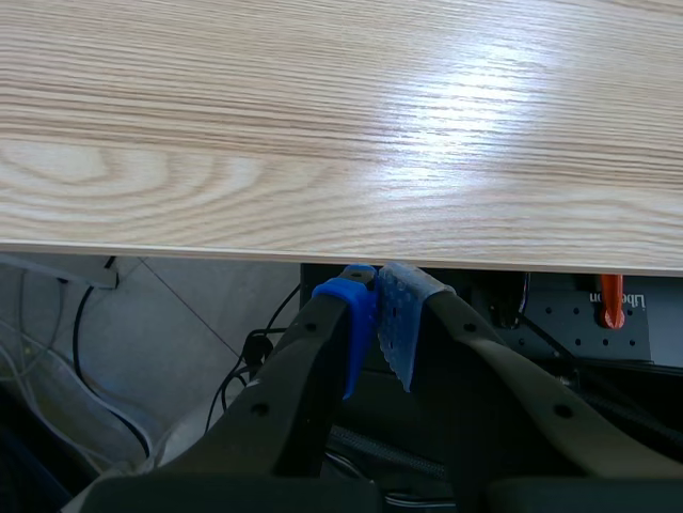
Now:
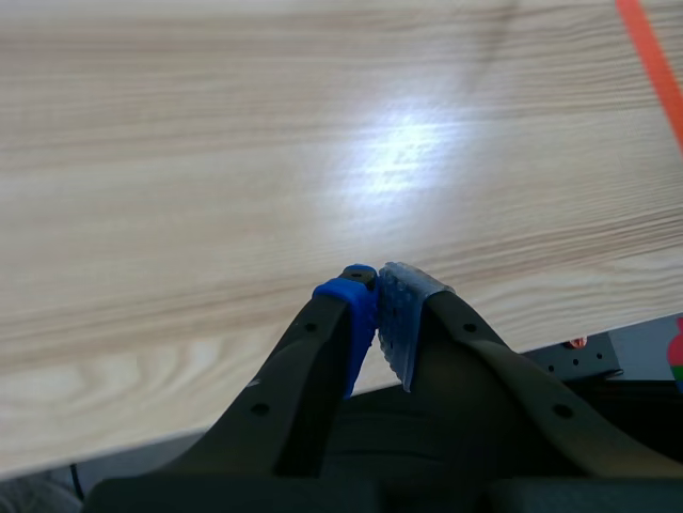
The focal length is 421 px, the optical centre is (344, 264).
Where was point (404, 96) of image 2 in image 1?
out of view
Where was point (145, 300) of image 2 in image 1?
[189, 99]
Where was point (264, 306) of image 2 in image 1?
[319, 139]
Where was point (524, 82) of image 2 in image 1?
out of view
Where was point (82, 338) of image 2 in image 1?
[112, 120]
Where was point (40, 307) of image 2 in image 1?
[71, 75]
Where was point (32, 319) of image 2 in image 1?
[60, 85]
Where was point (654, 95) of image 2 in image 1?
out of view
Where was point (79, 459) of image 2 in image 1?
[85, 247]
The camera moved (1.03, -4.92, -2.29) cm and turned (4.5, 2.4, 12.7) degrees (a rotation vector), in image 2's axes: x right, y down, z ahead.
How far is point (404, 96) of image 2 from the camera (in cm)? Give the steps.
Match in image 1: out of view, so can't triangulate
Depth ≈ 22.6 cm
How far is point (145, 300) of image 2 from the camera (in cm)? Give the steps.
Match in image 1: (189, 99)
Lens distortion: small
With the camera's turn undone = (189, 99) rotated by (-4.5, -2.4, -12.7) degrees = (144, 173)
Shift in y = 173 - 300 = -127 px
Pixels from centre = 173 - 264 = -91 px
Depth = (focal length · move down - pixels from centre · move ahead) / shift = (421 · (-4.92) - (-91) · (-2.29)) / (-127) = (-2071.32 - 208.39) / (-127) = -2279.71 / (-127) = 18.0 cm
